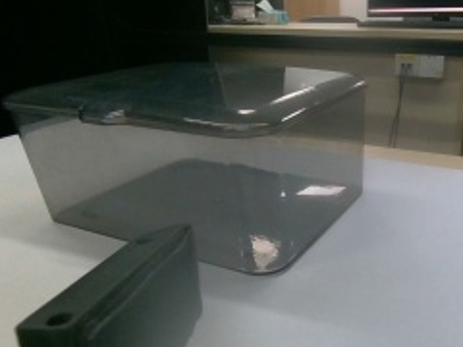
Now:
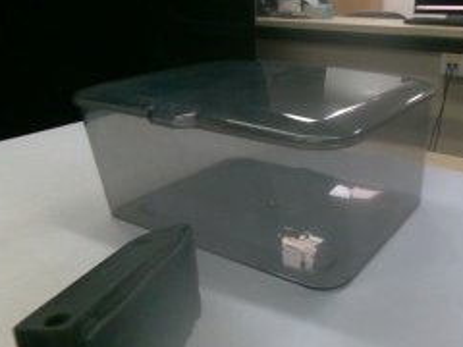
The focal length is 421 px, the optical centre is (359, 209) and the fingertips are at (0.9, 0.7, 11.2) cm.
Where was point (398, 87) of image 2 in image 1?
[332, 79]
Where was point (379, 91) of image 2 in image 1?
[313, 83]
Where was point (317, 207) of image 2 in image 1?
[260, 200]
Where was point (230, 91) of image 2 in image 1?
[163, 89]
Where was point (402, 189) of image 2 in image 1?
[344, 179]
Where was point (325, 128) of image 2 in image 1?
[254, 117]
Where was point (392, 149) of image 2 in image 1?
[328, 138]
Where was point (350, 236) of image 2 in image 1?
[289, 224]
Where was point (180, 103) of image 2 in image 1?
[110, 101]
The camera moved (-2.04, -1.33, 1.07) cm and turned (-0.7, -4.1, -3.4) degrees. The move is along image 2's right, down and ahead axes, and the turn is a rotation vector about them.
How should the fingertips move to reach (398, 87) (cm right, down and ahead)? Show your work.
Same point in image 1: (332, 79)
Lens distortion: small
Corrected for the turn = (332, 79) rotated by (0.7, 4.1, 3.4) degrees = (370, 73)
Disparity in x = 370 - 398 = -28 px
Pixels from centre = 370 - 359 = 11 px
Depth = (focal length * move right - pixels from centre * move ahead) / disparity = (421 * (-2.04) - 11 * 1.07) / (-28) = (-858.84 - 11.77) / (-28) = -870.61 / (-28) = 31.1 cm
Right of the camera = (x - centre x) * depth / focal length = (398 - 359) * 31.1 / 421 = 2.9 cm
Down from the camera = (y - centre y) * depth / focal length = (87 - 209) * 31.1 / 421 = -9.0 cm
From the fingertips = (right, down, depth) - fingertips = (2.9, -9.0, 31.1) - (0.9, 0.7, 11.2) = (2.0, -9.7, 19.9) cm
If I closed now, would that point be between the fingertips? no
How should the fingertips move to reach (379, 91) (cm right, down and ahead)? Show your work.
Same point in image 1: (313, 83)
Lens distortion: small
Corrected for the turn = (313, 83) rotated by (0.7, 4.1, 3.4) degrees = (351, 76)
Disparity in x = 351 - 379 = -28 px
Pixels from centre = 351 - 359 = -8 px
Depth = (focal length * move right - pixels from centre * move ahead) / disparity = (421 * (-2.04) - (-8) * 1.07) / (-28) = (-858.84 - (-8.56)) / (-28) = -850.28 / (-28) = 30.4 cm
Right of the camera = (x - centre x) * depth / focal length = (379 - 359) * 30.4 / 421 = 1.4 cm
Down from the camera = (y - centre y) * depth / focal length = (91 - 209) * 30.4 / 421 = -8.5 cm
From the fingertips = (right, down, depth) - fingertips = (1.4, -8.5, 30.4) - (0.9, 0.7, 11.2) = (0.5, -9.2, 19.2) cm
If I closed now, would that point be between the fingertips? no
